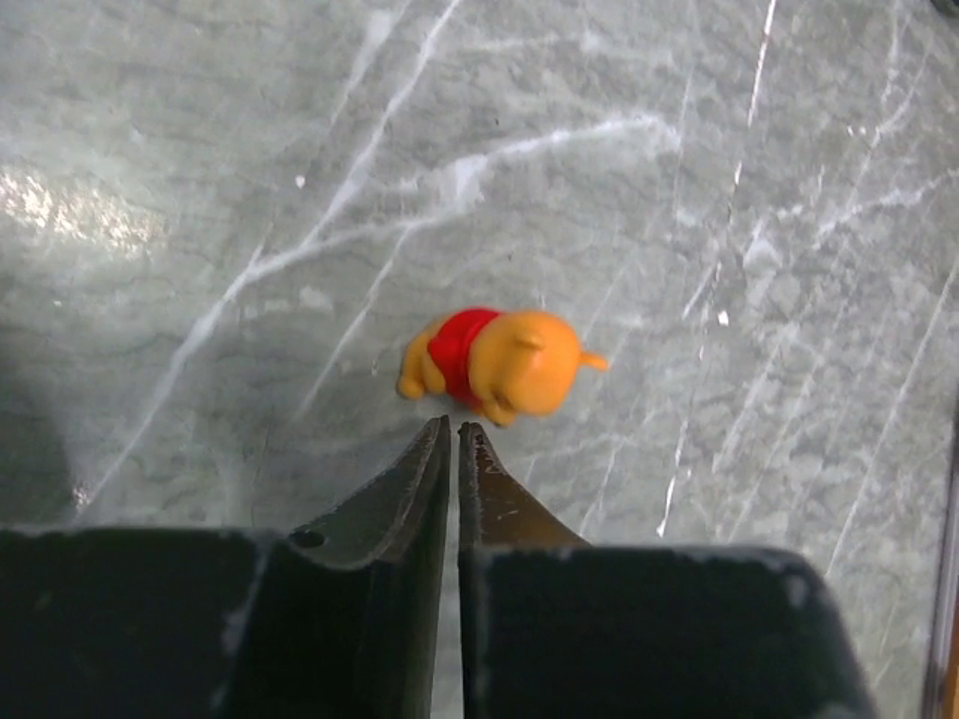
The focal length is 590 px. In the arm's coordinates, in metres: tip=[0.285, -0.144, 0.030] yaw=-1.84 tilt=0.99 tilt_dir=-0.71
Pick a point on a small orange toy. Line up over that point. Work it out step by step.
Small orange toy: pixel (507, 366)
Going straight down, the gripper lands at: (420, 424)
Offset right in the image ≈ -0.001 m
Offset up in the image ≈ 0.018 m
Image right, in the arm's axes = (cos(yaw), sin(yaw)) = (cos(-1.84), sin(-1.84)) = (-0.266, -0.964)
Image up, in the arm's axes = (-sin(yaw), cos(yaw)) = (0.964, -0.266)
Move = offset right × image right + offset up × image up = -0.001 × (-0.266, -0.964) + 0.018 × (0.964, -0.266) = (0.018, -0.004) m
New position = tip + move = (0.285, -0.144) + (0.018, -0.004) = (0.303, -0.148) m
Length of the move = √(0.018² + (-0.004)²) = 0.018 m
Lined up to begin with (within 0.02 m)? 0.018 < 0.02, so yes
